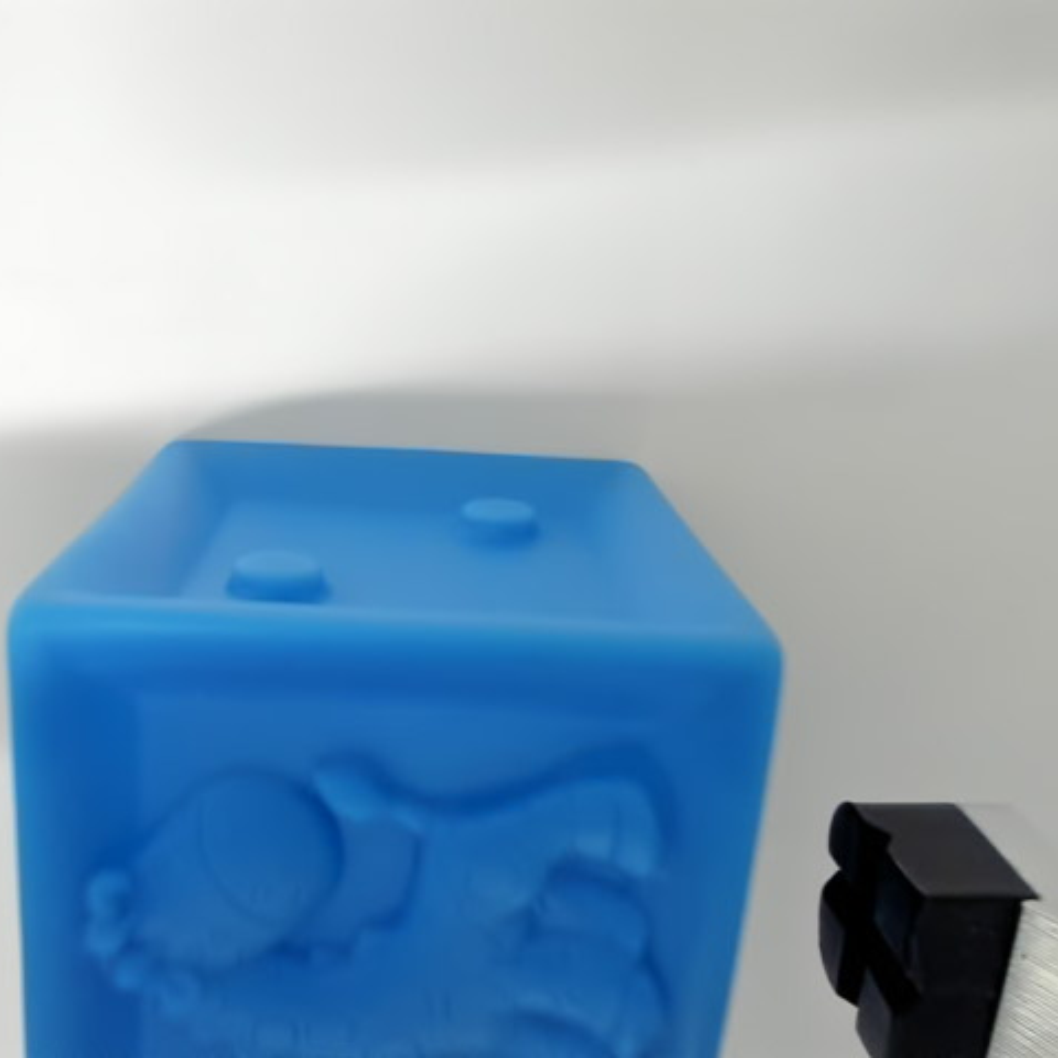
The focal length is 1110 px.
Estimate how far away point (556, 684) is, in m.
0.079
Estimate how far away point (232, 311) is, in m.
0.120
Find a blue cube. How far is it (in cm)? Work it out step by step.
Location: (393, 737)
Edge pixels: (16, 750), (768, 750)
Size in pixels = 768 - 16 = 752 px
True size: about 5.4 cm
Distance from the camera = focal length * true size / size in pixels = 1110 * 5.4 / 752 = 8.0 cm
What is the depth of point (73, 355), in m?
0.122
